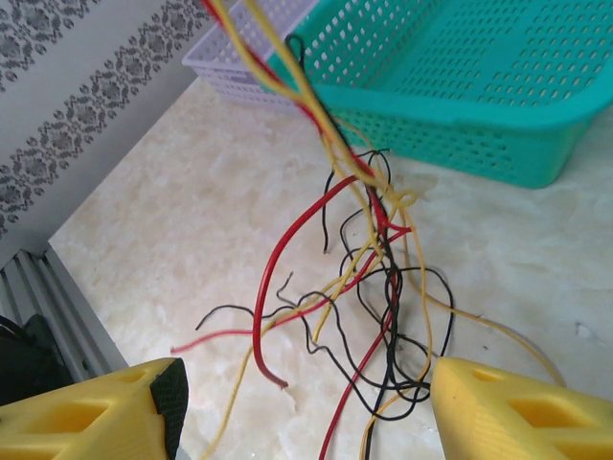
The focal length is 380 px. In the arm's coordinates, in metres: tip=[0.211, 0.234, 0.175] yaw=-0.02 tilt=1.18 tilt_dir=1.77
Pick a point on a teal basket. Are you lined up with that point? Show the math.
Teal basket: at (488, 88)
Spot straight below the gripper: below the picture
Offset right in the picture ≈ 0.104 m
Offset up in the picture ≈ 0.277 m
Picture right, in the arm's axes = (cos(yaw), sin(yaw)) = (cos(-0.02), sin(-0.02)) = (1.000, -0.020)
Picture up, in the arm's axes = (-sin(yaw), cos(yaw)) = (0.020, 1.000)
Move = offset right × picture right + offset up × picture up = 0.104 × (1.000, -0.020) + 0.277 × (0.020, 1.000) = (0.110, 0.275) m
New position = tip + move = (0.211, 0.234) + (0.110, 0.275) = (0.321, 0.509) m
Distance to move = √(0.110² + 0.275²) = 0.296 m
Lined up (within 0.02 m)? 0.296 ≥ 0.02, so no
